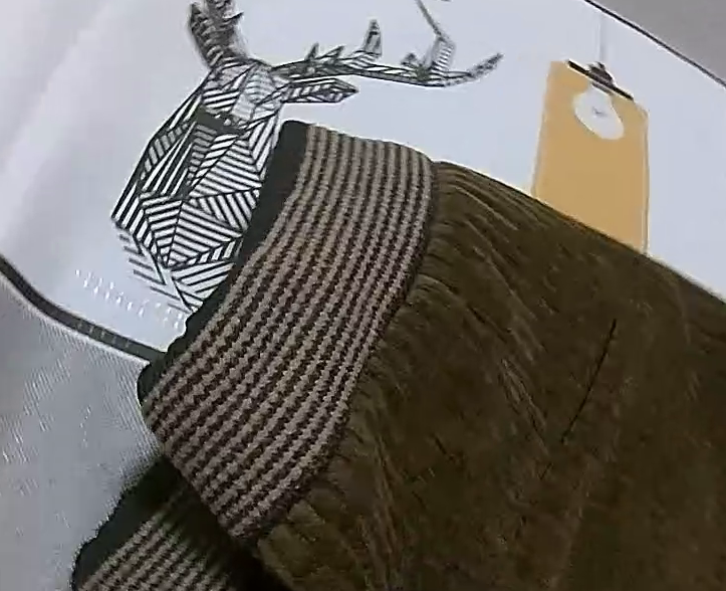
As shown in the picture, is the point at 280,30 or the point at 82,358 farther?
the point at 280,30

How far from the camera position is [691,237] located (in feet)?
1.087

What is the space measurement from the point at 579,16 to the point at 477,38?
0.090 m

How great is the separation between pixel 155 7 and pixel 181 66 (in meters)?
0.035

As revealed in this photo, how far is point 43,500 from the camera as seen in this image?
18.3 centimetres

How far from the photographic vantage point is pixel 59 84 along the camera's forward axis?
254 millimetres

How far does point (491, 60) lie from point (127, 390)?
23.6cm

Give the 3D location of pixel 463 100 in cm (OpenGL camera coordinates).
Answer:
(4.3, 8.7, -32.4)

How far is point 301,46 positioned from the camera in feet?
1.013

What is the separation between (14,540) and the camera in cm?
17.5

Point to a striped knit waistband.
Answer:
(292, 318)

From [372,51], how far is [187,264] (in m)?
0.143

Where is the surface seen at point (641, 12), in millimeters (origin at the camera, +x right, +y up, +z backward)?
(172, 186, -433)

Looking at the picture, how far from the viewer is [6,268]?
209 millimetres

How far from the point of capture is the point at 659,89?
1.277ft

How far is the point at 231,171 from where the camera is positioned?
10.27 inches

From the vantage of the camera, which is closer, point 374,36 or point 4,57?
point 4,57

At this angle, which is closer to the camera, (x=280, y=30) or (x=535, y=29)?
(x=280, y=30)
